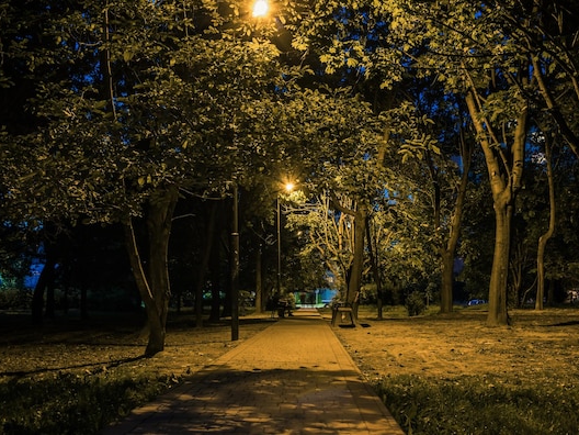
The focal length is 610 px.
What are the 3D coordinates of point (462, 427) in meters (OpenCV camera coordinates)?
(1.80, 2.19, 6.32)

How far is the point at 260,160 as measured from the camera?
11.1m

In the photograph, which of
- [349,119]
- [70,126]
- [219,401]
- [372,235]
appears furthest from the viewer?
[372,235]

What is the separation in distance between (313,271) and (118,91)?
31.5 m

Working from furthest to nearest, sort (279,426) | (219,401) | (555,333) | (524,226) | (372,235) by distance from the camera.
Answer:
(524,226), (372,235), (555,333), (219,401), (279,426)

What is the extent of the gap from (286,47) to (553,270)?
2850 centimetres

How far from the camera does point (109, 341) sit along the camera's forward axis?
19.2m

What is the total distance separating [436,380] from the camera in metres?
9.81

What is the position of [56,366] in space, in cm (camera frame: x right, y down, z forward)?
(-496, 316, 1300)

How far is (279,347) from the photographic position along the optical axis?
15.8 m

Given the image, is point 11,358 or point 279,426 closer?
point 279,426

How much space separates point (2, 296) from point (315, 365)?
55.9 meters

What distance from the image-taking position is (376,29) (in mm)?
18853

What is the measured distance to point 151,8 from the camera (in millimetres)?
11319

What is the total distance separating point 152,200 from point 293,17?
5.29m

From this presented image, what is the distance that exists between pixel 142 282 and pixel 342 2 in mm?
7744

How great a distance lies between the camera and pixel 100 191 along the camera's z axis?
1261 centimetres

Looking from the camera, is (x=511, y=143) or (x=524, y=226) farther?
(x=524, y=226)

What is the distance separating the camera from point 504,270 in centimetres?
1890

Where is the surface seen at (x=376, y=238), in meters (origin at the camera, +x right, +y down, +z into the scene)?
(4.74, 1.16, 32.97)

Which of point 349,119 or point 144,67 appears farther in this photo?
point 144,67

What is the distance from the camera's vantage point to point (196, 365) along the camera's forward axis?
12.3 metres

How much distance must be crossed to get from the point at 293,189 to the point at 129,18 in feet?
15.3
